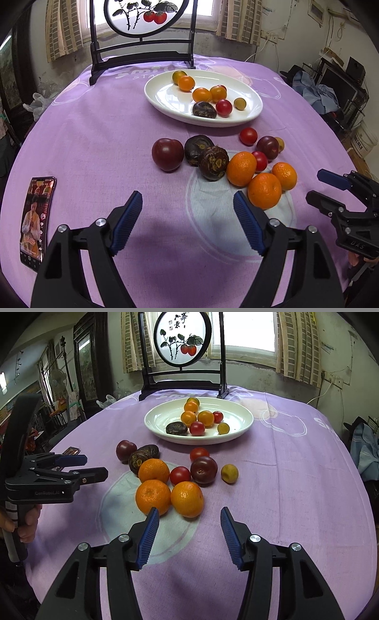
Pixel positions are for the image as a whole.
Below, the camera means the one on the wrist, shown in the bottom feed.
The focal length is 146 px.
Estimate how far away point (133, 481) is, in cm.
22.5
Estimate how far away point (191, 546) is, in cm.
14.9
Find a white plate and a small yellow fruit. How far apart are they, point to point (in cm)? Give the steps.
White plate: at (239, 430), depth ≈ 24.1 cm
Small yellow fruit: at (230, 473), depth ≈ 19.8 cm
Offset in the image plane ≈ 8.2 cm
Depth offset = 24.1 − 19.8 = 4.3 cm
Total distance = √(offset in the image plane² + depth offset²) = √(8.2² + 4.3²) = 9.3 cm
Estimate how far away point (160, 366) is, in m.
1.033
